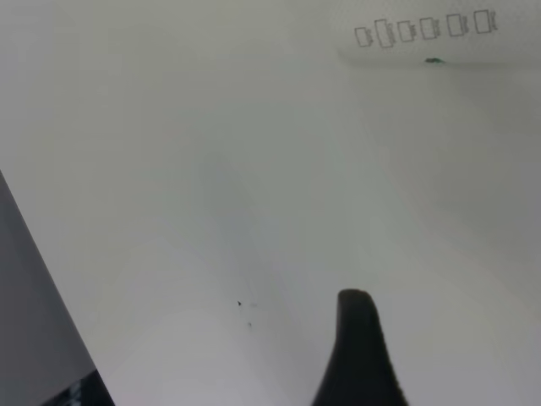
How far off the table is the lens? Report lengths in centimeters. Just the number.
37.2

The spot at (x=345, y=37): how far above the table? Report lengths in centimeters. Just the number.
0.0

